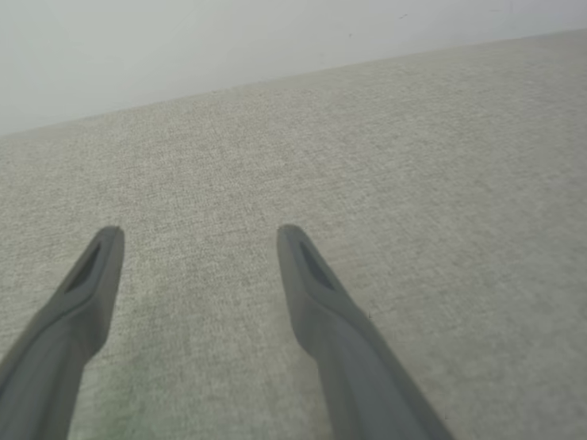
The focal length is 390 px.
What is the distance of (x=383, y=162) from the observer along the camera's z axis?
0.192m

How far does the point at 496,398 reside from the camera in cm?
11.0

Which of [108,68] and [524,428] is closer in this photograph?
[524,428]

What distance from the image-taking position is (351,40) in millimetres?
334

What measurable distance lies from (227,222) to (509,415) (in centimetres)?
10.9

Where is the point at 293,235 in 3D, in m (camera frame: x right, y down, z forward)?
(0.000, 0.004, 0.101)

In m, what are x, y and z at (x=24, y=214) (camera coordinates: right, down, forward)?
(-0.130, -0.002, 0.168)

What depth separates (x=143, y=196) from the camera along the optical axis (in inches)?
6.92

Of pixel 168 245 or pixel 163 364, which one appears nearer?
pixel 163 364

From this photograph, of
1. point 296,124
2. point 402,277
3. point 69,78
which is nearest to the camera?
point 402,277

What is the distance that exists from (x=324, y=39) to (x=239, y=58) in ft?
0.238

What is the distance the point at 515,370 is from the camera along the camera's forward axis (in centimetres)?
11.6

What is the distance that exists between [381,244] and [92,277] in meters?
0.104

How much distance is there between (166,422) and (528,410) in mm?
93

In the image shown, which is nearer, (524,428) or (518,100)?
(524,428)

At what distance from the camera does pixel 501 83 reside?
26.2cm

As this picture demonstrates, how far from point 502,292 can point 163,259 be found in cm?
11.5

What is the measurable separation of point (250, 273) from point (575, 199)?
0.131 m

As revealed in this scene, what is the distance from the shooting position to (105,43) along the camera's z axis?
27.9 cm

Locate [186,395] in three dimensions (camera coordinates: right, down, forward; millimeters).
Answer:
(-30, 50, 106)

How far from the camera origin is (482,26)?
0.364m

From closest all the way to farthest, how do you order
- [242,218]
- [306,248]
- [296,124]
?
1. [306,248]
2. [242,218]
3. [296,124]

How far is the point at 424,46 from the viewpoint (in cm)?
35.6
